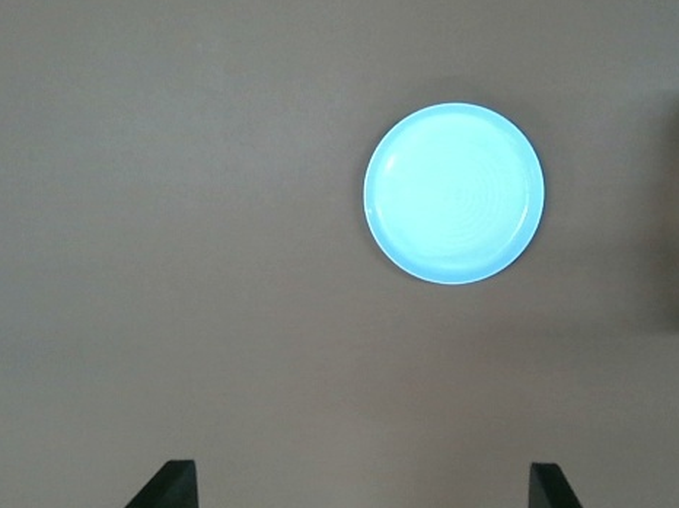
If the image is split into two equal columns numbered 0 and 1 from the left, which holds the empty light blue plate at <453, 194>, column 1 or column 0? Column 1
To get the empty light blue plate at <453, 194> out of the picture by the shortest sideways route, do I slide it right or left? Right
